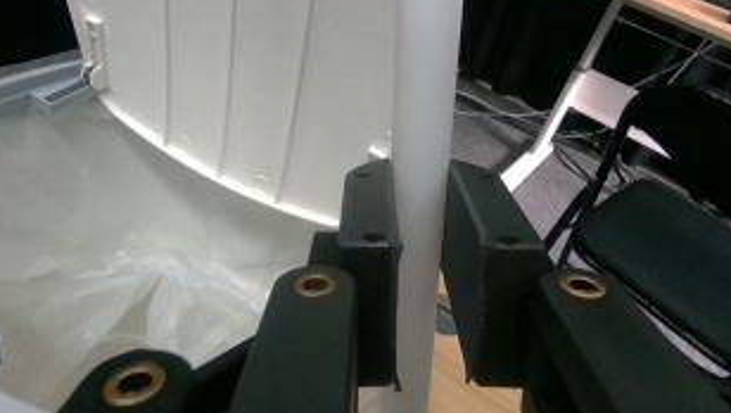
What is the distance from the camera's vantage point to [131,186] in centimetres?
30.6

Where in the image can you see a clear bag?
(89, 243)

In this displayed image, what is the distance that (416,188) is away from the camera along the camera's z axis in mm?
100

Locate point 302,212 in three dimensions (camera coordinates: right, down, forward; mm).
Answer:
(-29, 2, 237)

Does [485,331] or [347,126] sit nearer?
[485,331]

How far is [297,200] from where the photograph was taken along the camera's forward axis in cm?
23.6

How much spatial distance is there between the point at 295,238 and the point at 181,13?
13.3 centimetres

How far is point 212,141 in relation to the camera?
9.44 inches

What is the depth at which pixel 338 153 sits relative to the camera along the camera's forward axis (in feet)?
0.69

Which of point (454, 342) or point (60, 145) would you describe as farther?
point (454, 342)

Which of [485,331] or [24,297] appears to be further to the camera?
[24,297]

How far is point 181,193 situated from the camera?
311mm

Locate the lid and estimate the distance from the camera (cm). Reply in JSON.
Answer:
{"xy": [233, 29], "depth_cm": 19.9}

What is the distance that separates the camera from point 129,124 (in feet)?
0.83

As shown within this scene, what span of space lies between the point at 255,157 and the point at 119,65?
0.08 meters

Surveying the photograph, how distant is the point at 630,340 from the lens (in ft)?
0.20

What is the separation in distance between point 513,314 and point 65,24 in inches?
70.64

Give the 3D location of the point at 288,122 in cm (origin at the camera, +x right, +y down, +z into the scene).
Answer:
(-3.2, -3.5, 21.3)

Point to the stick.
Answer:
[428,77]

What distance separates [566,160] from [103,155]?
1937mm
